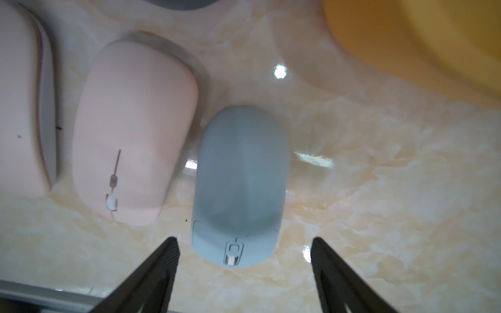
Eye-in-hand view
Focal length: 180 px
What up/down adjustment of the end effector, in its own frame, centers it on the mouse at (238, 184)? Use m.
up: 0.031
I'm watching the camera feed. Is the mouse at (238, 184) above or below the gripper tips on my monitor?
above
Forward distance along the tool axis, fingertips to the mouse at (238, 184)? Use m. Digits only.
0.015
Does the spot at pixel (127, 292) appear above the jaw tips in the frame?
no
